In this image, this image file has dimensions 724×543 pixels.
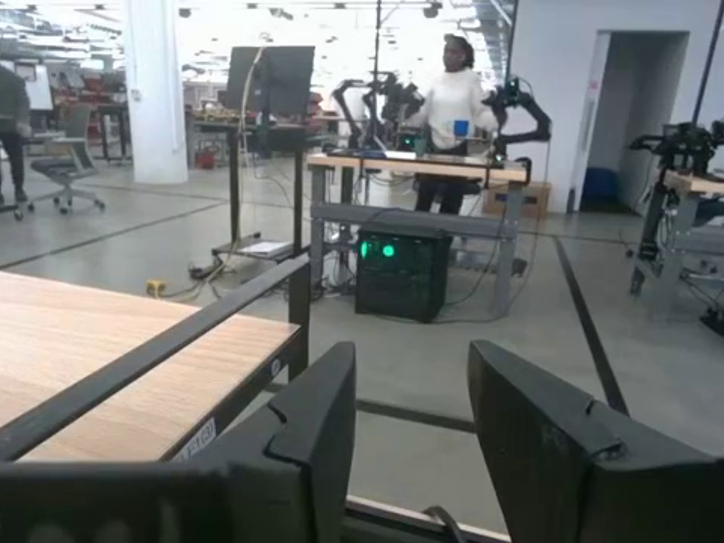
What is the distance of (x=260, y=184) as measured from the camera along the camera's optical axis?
380.6 centimetres

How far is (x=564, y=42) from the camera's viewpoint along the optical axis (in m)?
4.312

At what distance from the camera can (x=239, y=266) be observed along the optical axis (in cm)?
299.4

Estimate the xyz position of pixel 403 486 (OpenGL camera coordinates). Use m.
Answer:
(0.123, -0.639, -1.454)

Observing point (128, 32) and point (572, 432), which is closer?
point (572, 432)

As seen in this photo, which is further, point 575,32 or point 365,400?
point 575,32

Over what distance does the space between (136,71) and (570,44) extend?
12.594 ft

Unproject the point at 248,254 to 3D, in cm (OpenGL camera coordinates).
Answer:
(-68.1, 10.3, -294.6)

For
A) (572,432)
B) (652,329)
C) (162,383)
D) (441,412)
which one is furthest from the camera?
(652,329)

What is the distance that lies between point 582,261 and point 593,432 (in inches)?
156.61

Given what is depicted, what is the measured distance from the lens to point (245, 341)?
0.732ft

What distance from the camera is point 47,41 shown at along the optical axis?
4289 mm

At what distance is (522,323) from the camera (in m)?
2.622

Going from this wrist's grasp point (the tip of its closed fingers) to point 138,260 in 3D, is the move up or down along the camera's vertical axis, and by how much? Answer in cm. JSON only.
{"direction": "up", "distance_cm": 8.7}

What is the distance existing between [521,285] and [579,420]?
3258 millimetres

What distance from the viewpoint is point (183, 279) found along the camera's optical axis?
2.708m

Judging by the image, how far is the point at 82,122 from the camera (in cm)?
430.3

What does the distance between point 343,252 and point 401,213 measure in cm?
50.9

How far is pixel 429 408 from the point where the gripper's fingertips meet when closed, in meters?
1.813

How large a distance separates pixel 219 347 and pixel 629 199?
526.9 cm

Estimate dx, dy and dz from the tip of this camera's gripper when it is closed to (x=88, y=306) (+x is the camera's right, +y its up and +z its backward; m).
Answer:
(-0.150, 0.001, -0.140)

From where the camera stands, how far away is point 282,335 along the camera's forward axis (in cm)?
23.3

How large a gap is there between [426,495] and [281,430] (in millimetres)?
1501

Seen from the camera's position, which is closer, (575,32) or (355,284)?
(355,284)

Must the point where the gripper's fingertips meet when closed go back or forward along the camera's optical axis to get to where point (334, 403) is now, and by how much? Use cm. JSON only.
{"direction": "back", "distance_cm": 3.3}

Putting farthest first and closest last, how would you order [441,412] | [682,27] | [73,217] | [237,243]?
[682,27], [73,217], [237,243], [441,412]

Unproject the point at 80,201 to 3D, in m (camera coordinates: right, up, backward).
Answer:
(-2.453, 0.611, -4.270)
